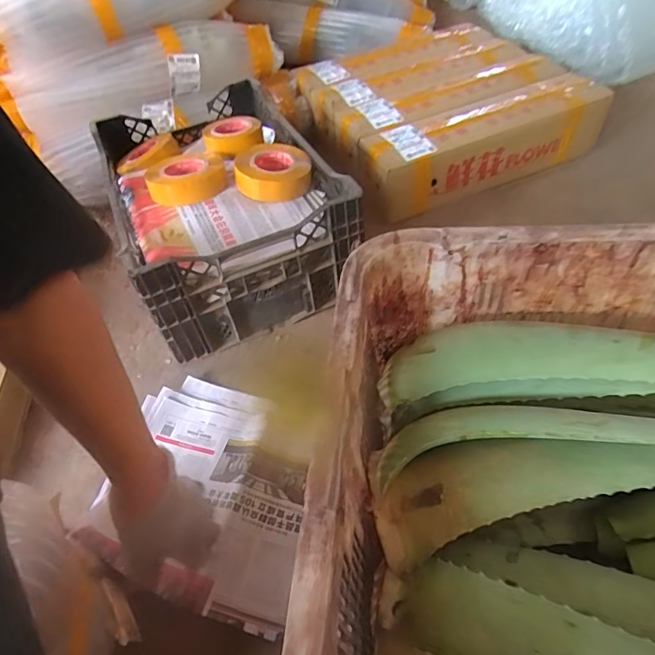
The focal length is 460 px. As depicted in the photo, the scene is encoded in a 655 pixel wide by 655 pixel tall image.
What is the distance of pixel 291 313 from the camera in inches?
35.50

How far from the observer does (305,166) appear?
0.914 m

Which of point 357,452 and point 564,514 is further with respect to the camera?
point 564,514

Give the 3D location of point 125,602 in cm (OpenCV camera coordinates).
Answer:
(-24.7, 33.6, 56.8)

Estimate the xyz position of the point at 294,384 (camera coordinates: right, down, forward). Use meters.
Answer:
(-0.059, 0.100, 0.824)

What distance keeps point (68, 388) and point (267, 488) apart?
0.388 metres

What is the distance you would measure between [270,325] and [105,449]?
52.5 cm

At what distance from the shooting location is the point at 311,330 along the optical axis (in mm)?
907

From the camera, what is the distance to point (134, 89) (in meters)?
1.169

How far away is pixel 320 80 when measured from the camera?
128.7 centimetres

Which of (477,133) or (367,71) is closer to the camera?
(477,133)

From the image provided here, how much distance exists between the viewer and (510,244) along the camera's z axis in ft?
1.551

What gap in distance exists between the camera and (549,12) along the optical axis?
5.026ft

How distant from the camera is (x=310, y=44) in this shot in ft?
5.193

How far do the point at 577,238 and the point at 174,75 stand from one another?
1104 millimetres

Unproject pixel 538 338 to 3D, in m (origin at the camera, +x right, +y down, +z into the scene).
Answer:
(0.212, 0.011, 0.467)

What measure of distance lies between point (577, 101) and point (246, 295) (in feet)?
3.142

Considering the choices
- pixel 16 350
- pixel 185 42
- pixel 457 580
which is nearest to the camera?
pixel 16 350

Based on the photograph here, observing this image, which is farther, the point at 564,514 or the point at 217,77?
the point at 217,77

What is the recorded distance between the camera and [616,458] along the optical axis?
0.428m

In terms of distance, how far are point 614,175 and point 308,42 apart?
41.58 inches

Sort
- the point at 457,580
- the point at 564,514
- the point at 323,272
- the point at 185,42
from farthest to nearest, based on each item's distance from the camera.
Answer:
the point at 185,42 → the point at 323,272 → the point at 564,514 → the point at 457,580

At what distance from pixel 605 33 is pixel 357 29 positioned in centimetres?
79.1
